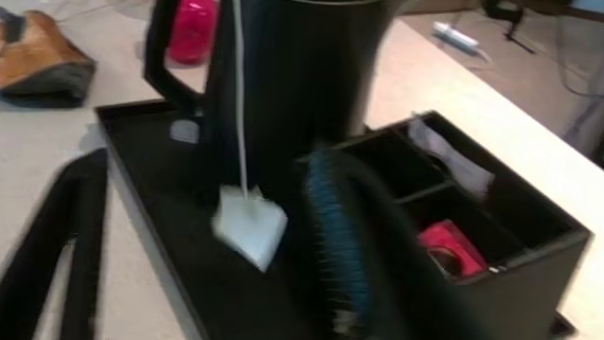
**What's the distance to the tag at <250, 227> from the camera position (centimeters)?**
approx. 51.9 cm

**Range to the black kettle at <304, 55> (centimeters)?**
approx. 50.2 cm

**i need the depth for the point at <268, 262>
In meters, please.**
approx. 0.518 m

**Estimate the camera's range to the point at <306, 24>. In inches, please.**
approx. 19.3 in

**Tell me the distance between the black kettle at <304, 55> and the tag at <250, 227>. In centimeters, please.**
approx. 13.3 cm

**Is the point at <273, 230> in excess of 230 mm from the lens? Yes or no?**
yes

